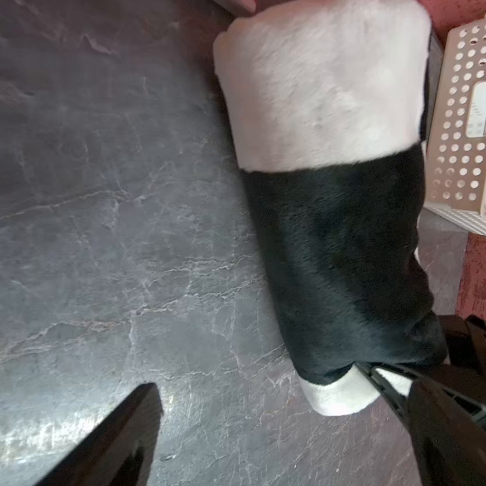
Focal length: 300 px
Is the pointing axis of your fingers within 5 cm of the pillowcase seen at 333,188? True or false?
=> true
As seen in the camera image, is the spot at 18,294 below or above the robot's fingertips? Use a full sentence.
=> The spot at 18,294 appears above the robot's fingertips in the camera image.
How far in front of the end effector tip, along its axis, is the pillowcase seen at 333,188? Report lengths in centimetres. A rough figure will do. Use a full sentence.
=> Along where the gripper points, the separation between its tips and the pillowcase seen at 333,188 is 9 cm.
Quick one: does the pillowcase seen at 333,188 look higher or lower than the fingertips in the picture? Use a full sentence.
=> The pillowcase seen at 333,188 is higher in the picture.
